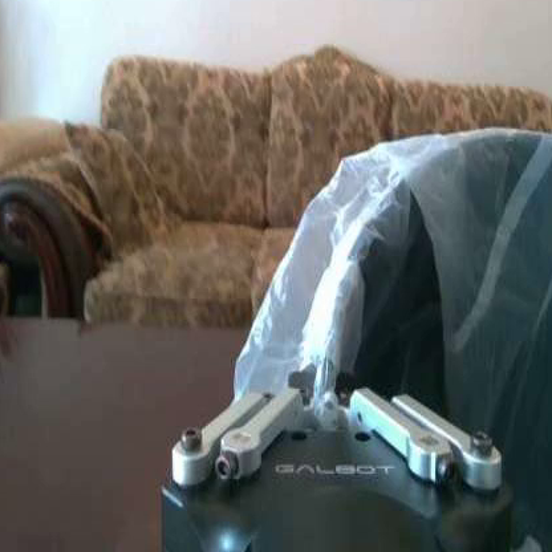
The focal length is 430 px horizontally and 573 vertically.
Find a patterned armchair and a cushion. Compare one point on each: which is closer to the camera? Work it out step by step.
Patterned armchair: pixel (167, 211), depth ~ 182.0 cm
Cushion: pixel (191, 277), depth ~ 139.6 cm
Compare the depths: 139.6 < 182.0
Answer: cushion
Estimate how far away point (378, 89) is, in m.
1.937
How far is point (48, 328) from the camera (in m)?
0.961
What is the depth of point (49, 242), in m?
1.364
